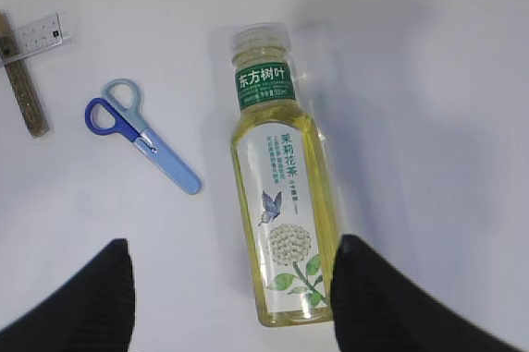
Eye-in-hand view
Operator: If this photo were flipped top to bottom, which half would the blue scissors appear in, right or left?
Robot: left
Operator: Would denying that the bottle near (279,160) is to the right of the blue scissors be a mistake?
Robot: yes
